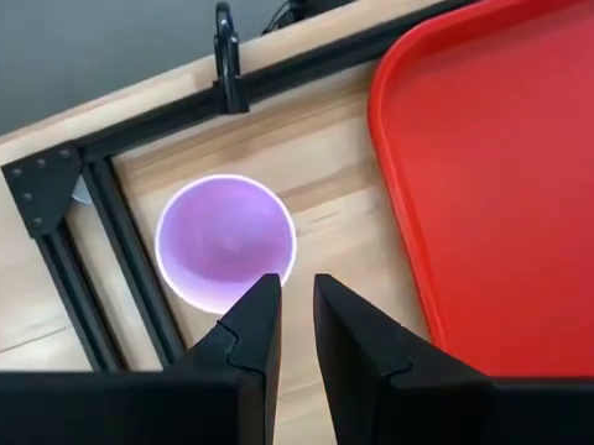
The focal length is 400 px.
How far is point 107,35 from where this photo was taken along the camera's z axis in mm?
1102

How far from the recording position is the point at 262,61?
1.027 feet

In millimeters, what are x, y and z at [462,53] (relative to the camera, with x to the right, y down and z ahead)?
(133, -137, 334)

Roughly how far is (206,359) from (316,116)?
28.8 centimetres

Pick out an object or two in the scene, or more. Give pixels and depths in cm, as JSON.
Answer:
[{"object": "cup", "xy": [227, 241], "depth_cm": 32.5}]

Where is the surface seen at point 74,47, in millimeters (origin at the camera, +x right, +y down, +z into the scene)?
(-638, -504, 1098)

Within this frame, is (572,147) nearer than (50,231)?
No

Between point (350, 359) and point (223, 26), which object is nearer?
point (350, 359)

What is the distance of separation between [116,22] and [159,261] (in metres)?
1.132

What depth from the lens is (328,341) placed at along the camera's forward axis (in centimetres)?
8.7

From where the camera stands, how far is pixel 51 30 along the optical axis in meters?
1.091

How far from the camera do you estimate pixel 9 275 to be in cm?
31.8

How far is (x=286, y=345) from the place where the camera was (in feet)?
1.156

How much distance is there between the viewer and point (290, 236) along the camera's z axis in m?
0.254

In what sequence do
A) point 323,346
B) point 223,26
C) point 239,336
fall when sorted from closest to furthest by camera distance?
point 239,336 < point 323,346 < point 223,26

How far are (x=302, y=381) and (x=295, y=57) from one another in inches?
10.70

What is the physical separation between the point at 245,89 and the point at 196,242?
0.122 metres

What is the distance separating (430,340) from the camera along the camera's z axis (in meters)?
0.358
